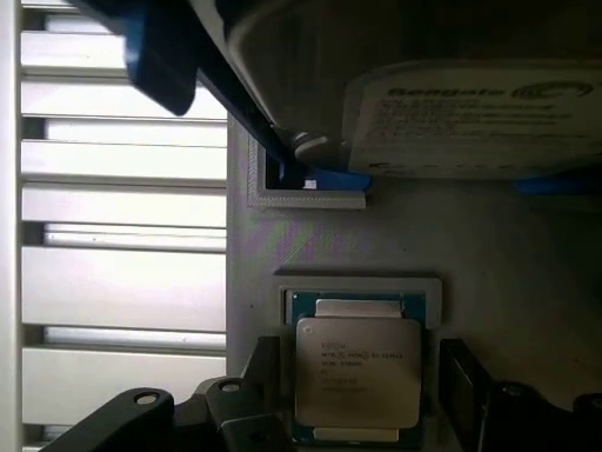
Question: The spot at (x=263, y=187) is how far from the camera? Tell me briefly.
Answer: Depth: 0.127m.

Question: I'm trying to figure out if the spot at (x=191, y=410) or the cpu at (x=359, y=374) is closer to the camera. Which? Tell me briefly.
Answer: The spot at (x=191, y=410).

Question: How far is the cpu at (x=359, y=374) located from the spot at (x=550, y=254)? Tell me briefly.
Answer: Looks like 0.079m.

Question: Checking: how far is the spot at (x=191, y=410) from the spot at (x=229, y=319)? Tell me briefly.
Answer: About 0.066m.

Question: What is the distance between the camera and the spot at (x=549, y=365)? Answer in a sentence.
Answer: Its depth is about 0.160m.

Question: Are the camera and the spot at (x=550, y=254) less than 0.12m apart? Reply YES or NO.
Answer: NO

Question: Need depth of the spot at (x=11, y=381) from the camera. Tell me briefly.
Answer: Close to 0.183m.

